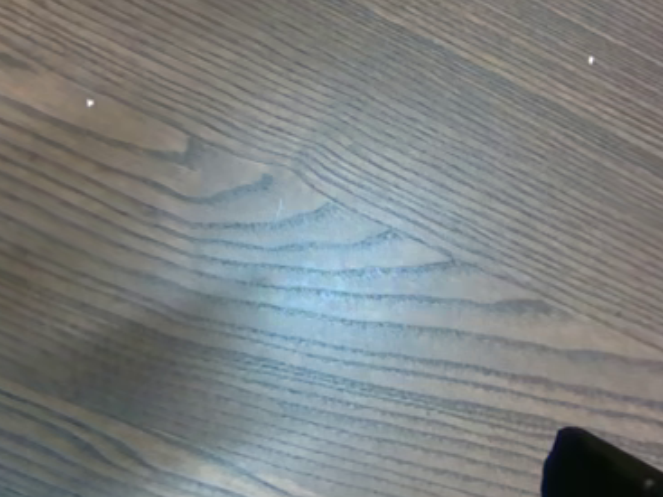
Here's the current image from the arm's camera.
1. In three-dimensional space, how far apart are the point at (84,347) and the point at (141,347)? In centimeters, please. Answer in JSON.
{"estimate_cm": 2.4}
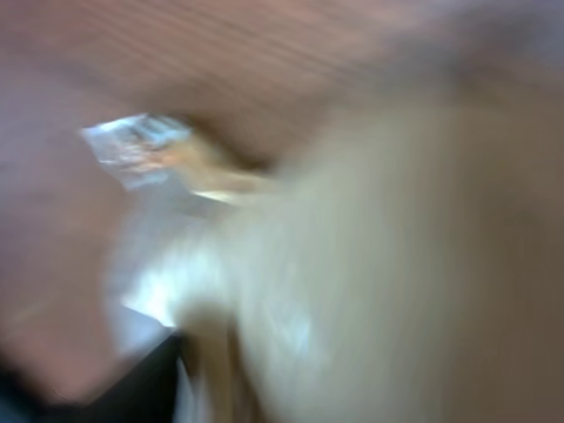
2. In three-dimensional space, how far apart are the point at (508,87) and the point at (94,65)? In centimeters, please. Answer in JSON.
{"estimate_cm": 18.5}
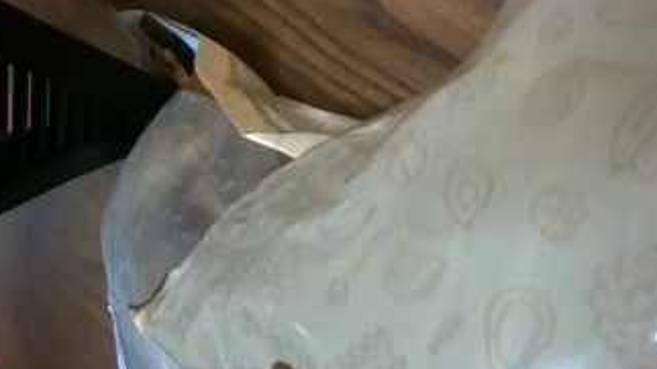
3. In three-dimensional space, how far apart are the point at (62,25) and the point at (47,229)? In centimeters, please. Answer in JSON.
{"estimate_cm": 10.7}
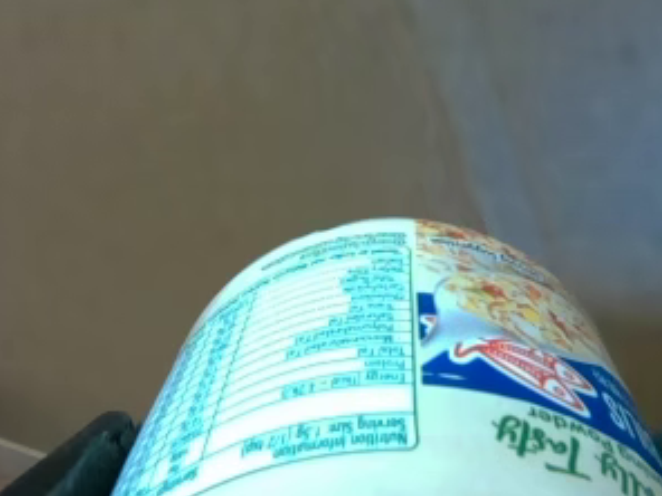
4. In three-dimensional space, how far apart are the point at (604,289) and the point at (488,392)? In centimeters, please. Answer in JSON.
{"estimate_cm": 13.5}
